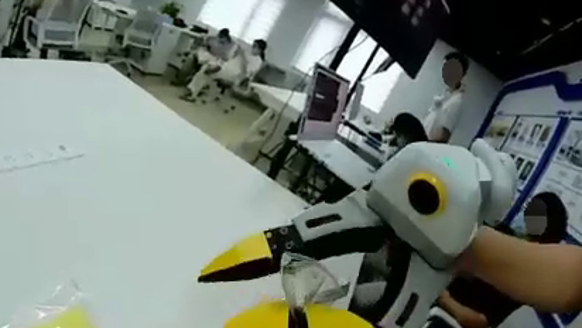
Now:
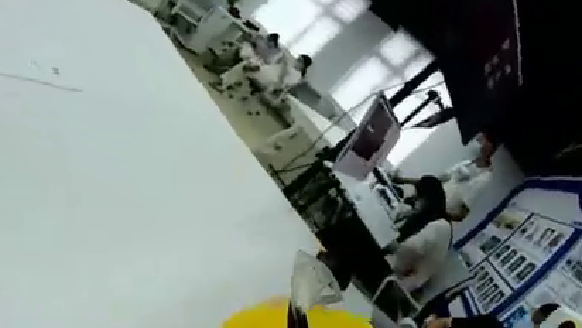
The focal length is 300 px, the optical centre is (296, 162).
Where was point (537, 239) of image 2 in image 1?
[528, 138]
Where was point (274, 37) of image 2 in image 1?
[225, 32]
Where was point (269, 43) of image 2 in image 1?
[221, 39]
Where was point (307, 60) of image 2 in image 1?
[261, 43]
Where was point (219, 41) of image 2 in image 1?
[175, 54]
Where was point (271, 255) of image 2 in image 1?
[265, 220]
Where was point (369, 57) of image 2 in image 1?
[320, 18]
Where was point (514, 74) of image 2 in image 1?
[437, 4]
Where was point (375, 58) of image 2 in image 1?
[325, 18]
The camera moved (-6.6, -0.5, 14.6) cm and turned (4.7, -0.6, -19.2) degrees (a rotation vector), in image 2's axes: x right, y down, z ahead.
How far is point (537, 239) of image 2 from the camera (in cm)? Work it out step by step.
In image 1: (528, 138)
Lens distortion: too large to triangulate
Estimated depth ≈ 210.3 cm
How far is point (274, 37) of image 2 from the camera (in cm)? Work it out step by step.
In image 1: (225, 32)
Lens distortion: too large to triangulate
Estimated depth ≈ 426.8 cm
